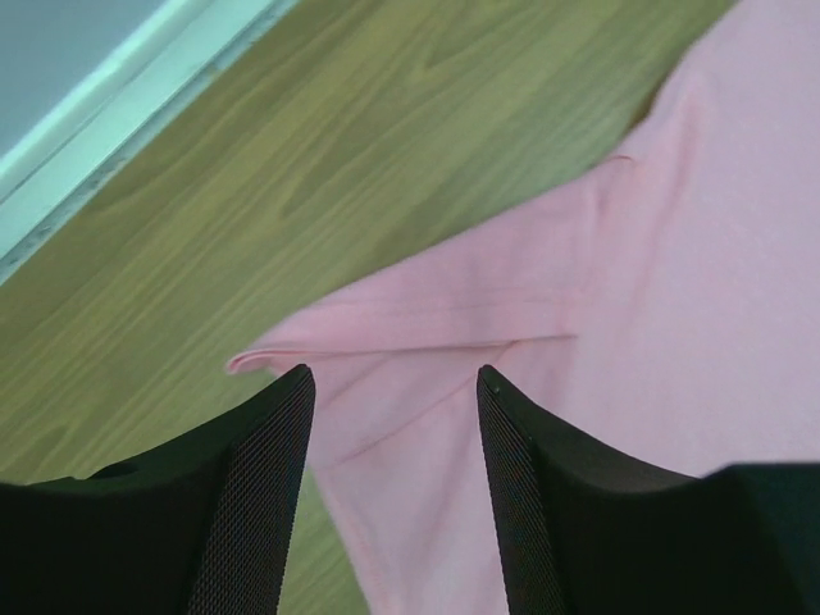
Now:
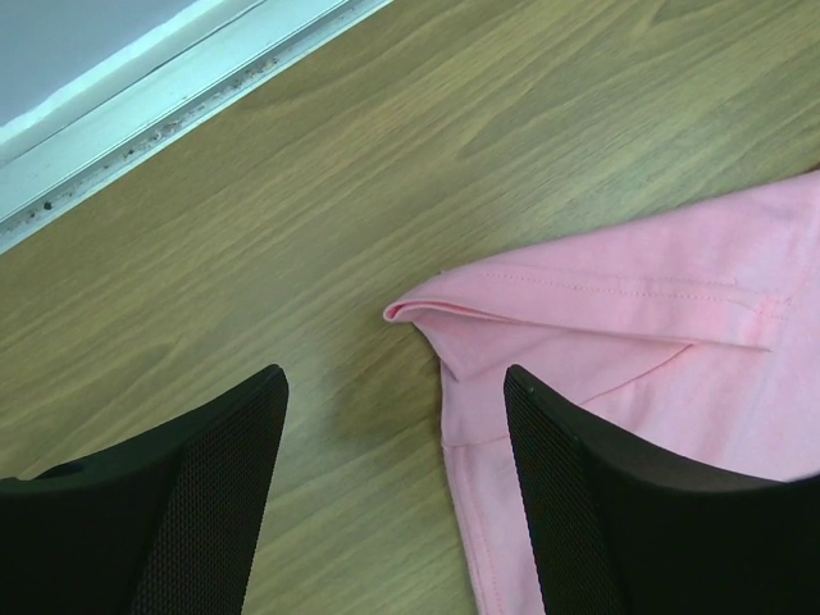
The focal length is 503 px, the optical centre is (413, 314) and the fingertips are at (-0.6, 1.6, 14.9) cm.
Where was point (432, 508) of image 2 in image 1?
[317, 525]
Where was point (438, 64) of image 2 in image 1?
[248, 141]
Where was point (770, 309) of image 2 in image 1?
[569, 300]
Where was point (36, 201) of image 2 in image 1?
out of view
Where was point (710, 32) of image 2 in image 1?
[478, 66]
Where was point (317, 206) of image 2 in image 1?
[169, 282]
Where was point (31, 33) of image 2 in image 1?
out of view
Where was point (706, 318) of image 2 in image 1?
[513, 319]
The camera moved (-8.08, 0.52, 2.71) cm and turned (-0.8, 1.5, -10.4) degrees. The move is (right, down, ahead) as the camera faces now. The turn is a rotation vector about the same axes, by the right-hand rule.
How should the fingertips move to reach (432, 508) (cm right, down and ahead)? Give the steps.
Same point in image 1: (317, 525)
Lens distortion: small
Without the rotation = (317, 525) rotated by (0.8, -1.5, 10.4) degrees = (268, 496)
Disparity in x = 268 - 432 = -164 px
Pixels from centre = 268 - 413 = -145 px
Depth = (focal length * move right - pixels from centre * move ahead) / disparity = (503 * (-8.08) - (-145) * 2.71) / (-164) = (-4064.24 - (-392.95)) / (-164) = -3671.29 / (-164) = 22.4 cm
Right of the camera = (x - centre x) * depth / focal length = (432 - 413) * 22.4 / 503 = 0.8 cm
Down from the camera = (y - centre y) * depth / focal length = (508 - 314) * 22.4 / 503 = 8.6 cm
Offset = (right, down, depth) - fingertips = (0.8, 8.6, 22.4) - (-0.6, 1.6, 14.9) = (1.4, 7.0, 7.5) cm
Between the fingers? no
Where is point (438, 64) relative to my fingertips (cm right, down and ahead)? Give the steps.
Same point in image 1: (248, 141)
Lens distortion: small
Without the rotation = (248, 141) rotated by (0.8, -1.5, 10.4) degrees = (268, 103)
Disparity in x = 268 - 438 = -170 px
Pixels from centre = 268 - 413 = -145 px
Depth = (focal length * move right - pixels from centre * move ahead) / disparity = (503 * (-8.08) - (-145) * 2.71) / (-170) = (-4064.24 - (-392.95)) / (-170) = -3671.29 / (-170) = 21.6 cm
Right of the camera = (x - centre x) * depth / focal length = (438 - 413) * 21.6 / 503 = 1.1 cm
Down from the camera = (y - centre y) * depth / focal length = (64 - 314) * 21.6 / 503 = -10.7 cm
Offset = (right, down, depth) - fingertips = (1.1, -10.7, 21.6) - (-0.6, 1.6, 14.9) = (1.7, -12.3, 6.7) cm
Between the fingers? no
